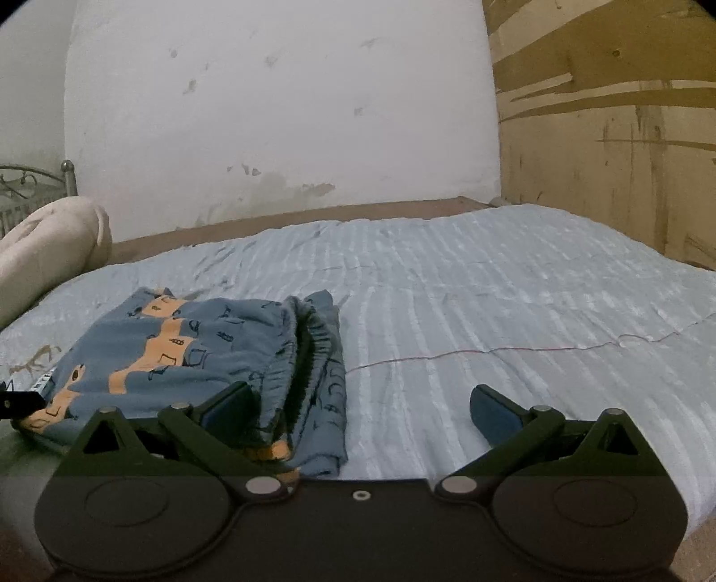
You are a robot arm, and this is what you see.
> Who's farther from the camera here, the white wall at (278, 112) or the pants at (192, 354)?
the white wall
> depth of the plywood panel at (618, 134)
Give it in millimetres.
around 515 millimetres
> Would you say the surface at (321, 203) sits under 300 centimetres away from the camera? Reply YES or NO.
YES
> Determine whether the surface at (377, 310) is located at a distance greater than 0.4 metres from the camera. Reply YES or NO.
NO
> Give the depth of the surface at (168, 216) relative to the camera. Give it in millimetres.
around 1430 millimetres
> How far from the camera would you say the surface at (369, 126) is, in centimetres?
around 125.7 centimetres
